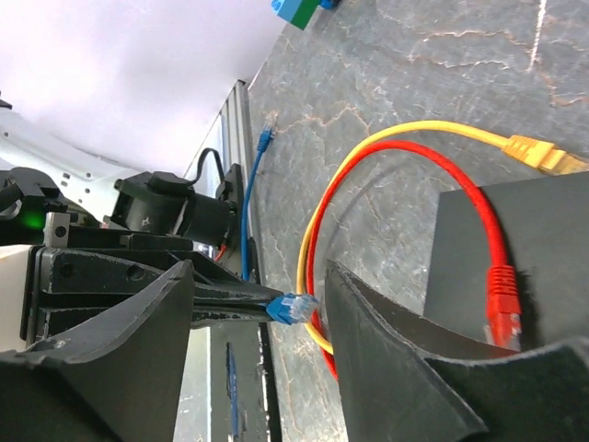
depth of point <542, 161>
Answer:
19.8 centimeters
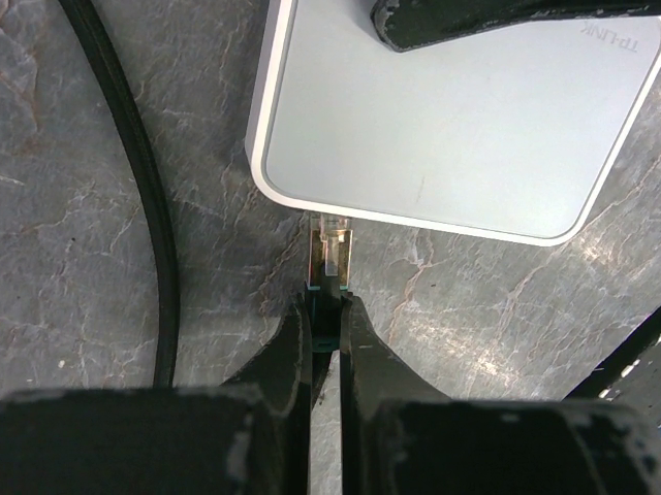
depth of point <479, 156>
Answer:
12.3 centimeters
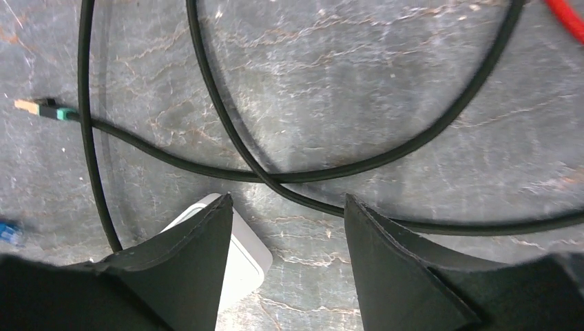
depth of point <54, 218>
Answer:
25.3 centimeters
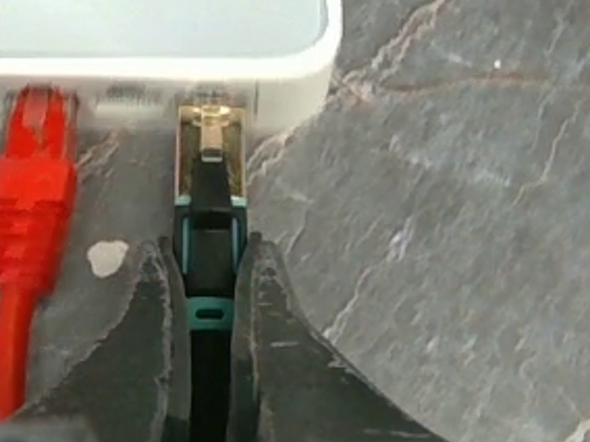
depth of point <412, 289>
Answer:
15.8 centimeters
